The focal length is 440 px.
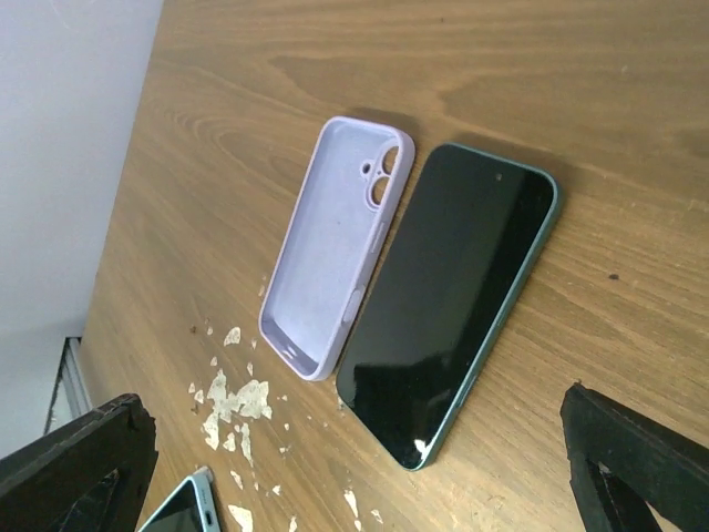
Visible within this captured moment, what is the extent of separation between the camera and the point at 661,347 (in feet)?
0.470

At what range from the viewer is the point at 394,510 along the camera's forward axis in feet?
0.697

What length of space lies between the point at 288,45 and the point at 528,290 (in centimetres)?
26.8

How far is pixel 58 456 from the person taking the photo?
0.217ft

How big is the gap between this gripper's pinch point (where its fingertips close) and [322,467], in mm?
179

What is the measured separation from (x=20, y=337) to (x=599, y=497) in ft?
2.753

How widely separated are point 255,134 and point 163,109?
0.802 ft

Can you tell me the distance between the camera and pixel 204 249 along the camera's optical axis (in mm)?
398

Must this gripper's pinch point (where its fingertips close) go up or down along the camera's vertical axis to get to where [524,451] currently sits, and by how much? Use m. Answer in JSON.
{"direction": "down", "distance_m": 0.040}

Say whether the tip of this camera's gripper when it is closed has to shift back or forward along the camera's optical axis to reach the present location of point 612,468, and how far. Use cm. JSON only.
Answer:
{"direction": "back", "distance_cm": 1.8}

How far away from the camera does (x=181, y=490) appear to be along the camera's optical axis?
1.143 ft

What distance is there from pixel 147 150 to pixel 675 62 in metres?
0.555

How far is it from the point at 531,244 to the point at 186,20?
512 mm

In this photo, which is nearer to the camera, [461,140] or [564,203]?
[564,203]

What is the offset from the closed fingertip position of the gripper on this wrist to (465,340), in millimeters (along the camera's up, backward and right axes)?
(2, -91, 47)

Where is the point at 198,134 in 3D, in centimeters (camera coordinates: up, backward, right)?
(13.5, -43.9, -16.0)

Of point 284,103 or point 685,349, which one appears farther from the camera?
point 284,103

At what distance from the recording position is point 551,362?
6.63 inches

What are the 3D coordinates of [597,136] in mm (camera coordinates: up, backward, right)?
(50, -165, 93)

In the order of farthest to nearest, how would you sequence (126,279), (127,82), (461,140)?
(127,82)
(126,279)
(461,140)

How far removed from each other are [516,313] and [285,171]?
0.202 metres

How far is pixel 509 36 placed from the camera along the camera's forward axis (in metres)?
0.198

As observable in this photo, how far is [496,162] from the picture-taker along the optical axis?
184mm

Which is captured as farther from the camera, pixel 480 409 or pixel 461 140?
pixel 461 140

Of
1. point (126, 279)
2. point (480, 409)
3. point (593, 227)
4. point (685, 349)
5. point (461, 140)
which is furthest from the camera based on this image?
point (126, 279)

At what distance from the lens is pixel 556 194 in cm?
16.5

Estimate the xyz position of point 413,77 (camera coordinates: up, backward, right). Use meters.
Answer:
(0.105, -0.237, 0.032)
